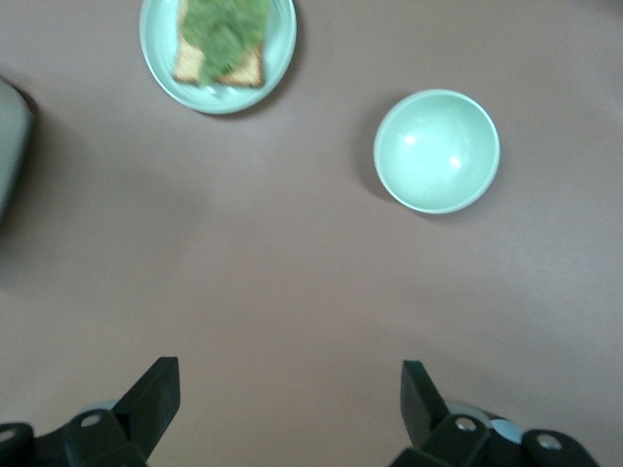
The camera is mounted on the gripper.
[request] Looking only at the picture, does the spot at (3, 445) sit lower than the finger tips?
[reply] Yes.
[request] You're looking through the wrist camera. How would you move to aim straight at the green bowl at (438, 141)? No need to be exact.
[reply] Shift 6 in to the right and 6 in up.
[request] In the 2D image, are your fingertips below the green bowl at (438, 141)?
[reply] Yes.
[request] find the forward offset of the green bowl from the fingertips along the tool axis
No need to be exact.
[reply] Estimated 12 in.
